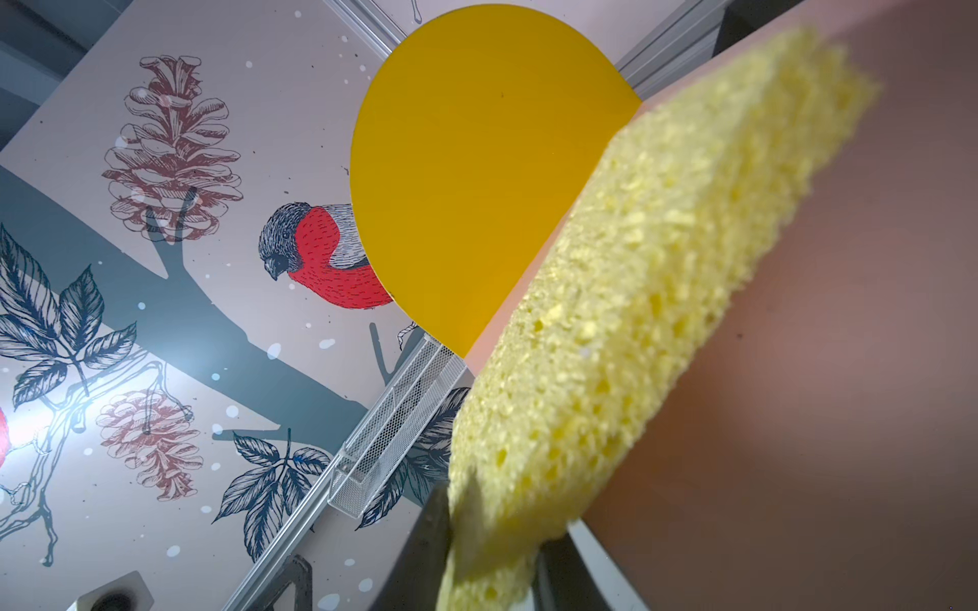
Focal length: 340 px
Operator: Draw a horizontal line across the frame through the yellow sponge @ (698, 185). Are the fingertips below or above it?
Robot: The fingertips appear below the yellow sponge @ (698, 185) in the frame.
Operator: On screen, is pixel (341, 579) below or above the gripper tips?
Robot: Pixel (341, 579) appears below the gripper tips in the picture.
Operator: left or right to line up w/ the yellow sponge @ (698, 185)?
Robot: It's right for the yellow sponge @ (698, 185).
